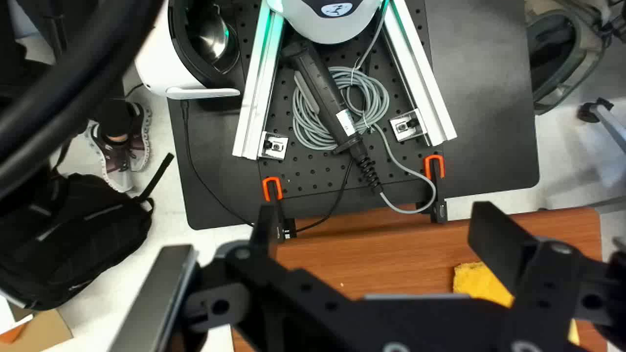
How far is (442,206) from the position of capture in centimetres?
59.4

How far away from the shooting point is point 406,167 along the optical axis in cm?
61.6

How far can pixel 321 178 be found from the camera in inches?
24.53

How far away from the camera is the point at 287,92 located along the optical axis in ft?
1.988

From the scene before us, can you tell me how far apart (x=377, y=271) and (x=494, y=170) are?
0.262 meters

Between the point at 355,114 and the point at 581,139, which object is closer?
the point at 355,114

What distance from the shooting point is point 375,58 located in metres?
0.597

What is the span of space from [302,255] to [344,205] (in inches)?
4.46

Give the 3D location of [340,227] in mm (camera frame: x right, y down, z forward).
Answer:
(46, 91, 655)

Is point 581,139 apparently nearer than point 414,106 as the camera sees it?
No

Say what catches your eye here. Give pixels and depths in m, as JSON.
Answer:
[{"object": "towel", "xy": [481, 283], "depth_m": 0.573}, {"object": "desk", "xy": [371, 264], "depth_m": 0.591}]

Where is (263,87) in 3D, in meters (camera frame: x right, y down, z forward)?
(-0.083, -0.146, 0.582)

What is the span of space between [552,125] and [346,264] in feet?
3.659

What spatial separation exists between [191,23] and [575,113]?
52.62 inches

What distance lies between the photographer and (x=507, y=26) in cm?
58.5

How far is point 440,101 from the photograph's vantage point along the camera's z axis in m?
0.567

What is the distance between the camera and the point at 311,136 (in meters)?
0.610
